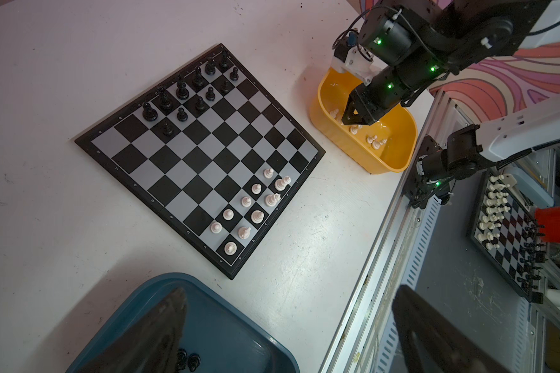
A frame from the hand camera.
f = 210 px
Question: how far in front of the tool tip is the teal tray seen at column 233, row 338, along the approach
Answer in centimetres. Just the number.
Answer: 12.2

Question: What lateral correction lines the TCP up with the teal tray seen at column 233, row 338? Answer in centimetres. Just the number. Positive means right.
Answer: -7.8

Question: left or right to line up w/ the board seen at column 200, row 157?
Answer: left

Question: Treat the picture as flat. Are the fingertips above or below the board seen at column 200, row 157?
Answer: below

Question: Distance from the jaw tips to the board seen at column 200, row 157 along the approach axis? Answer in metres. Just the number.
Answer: 0.263

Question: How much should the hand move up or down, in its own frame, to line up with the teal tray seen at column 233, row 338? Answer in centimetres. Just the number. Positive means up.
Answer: -25.0

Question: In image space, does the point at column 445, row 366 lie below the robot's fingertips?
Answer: yes

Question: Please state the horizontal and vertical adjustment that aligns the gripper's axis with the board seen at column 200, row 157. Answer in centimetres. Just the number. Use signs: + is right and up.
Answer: (-13.7, -3.8)

